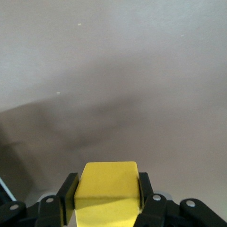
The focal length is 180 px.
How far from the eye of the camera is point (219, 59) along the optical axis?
349mm

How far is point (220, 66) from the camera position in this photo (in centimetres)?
35.4

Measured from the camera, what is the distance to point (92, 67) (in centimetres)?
39.0

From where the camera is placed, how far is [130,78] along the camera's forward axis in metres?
0.388

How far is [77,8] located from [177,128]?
0.327 metres

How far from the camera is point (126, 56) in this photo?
1.220ft

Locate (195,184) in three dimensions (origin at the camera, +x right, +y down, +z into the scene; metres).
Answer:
(0.217, 0.188, 0.475)

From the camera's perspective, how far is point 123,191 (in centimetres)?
12.8

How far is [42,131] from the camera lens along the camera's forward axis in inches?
18.55

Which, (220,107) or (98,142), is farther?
(98,142)

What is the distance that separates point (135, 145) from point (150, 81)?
16.2cm

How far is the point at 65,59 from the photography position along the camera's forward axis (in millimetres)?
391

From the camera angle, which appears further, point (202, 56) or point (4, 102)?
point (4, 102)

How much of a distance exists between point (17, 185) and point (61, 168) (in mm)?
166

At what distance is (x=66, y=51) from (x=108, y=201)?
1.097 ft

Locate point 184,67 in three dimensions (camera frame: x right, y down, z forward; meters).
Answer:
(0.144, -0.092, 0.364)

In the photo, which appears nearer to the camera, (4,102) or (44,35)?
(44,35)
